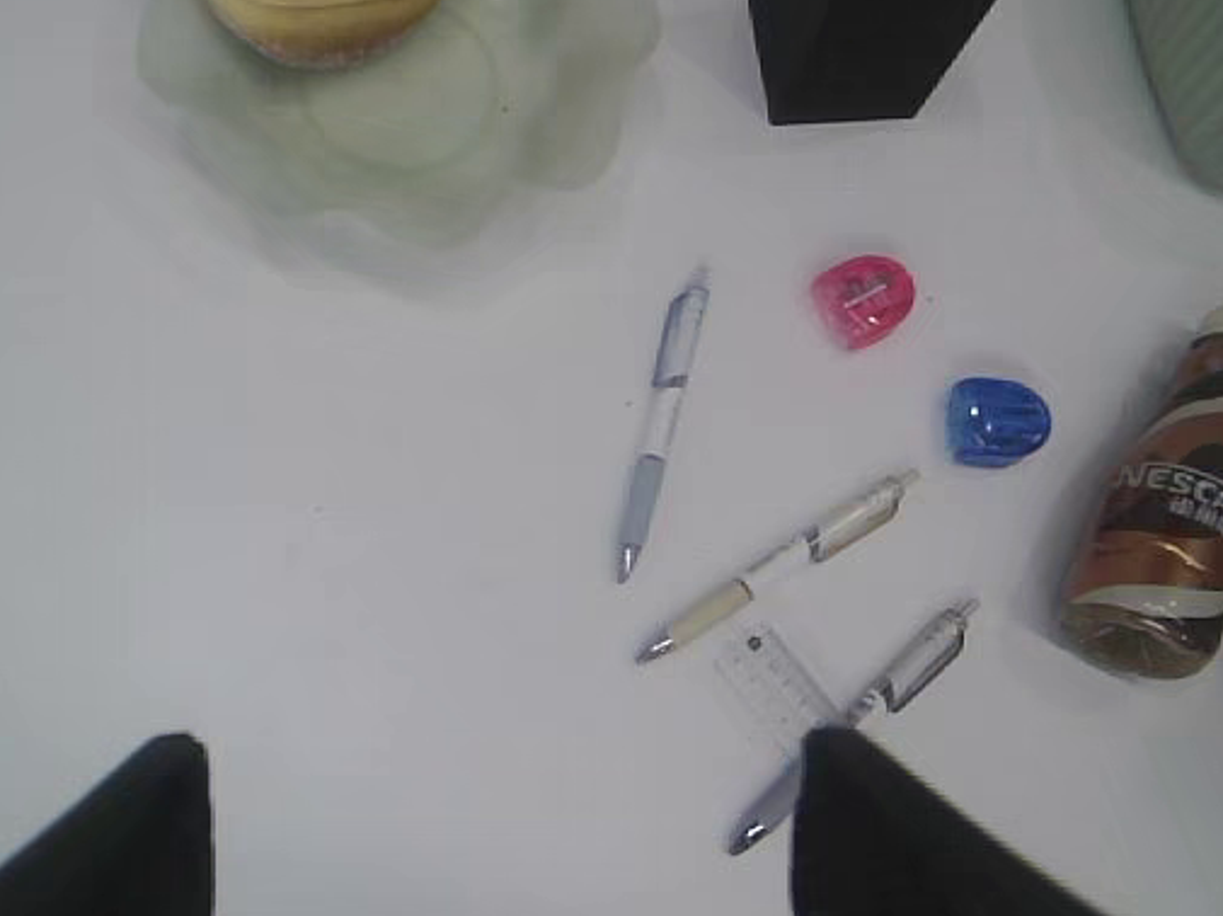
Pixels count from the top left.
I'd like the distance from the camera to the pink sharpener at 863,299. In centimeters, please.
I'd estimate 52.2 centimeters.
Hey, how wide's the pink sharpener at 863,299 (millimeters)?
I'd estimate 40 millimeters.
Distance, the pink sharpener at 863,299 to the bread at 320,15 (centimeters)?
About 26.1 centimeters.
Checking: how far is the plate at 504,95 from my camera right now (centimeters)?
The depth is 55.1 centimeters.
